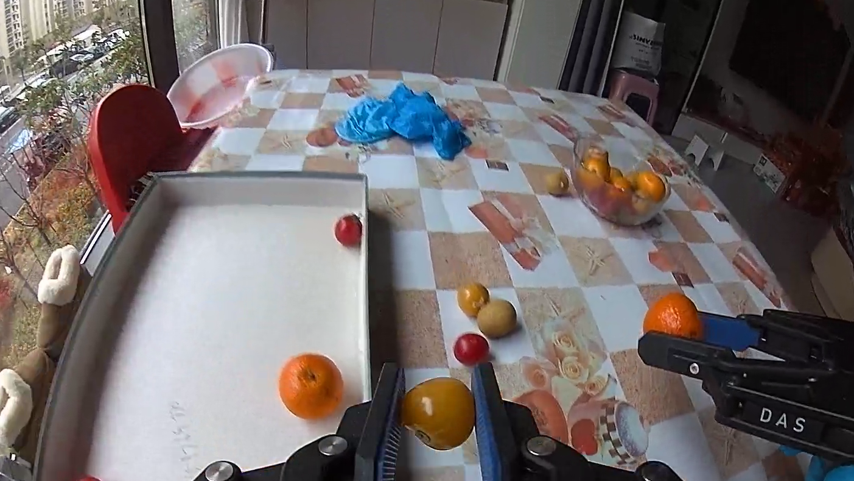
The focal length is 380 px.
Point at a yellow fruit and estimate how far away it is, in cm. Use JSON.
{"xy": [497, 319], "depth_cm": 24.7}
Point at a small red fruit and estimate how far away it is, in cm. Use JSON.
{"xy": [470, 349], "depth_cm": 23.3}
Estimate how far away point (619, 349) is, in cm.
26.6
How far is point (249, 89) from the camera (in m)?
0.505
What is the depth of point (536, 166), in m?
0.434
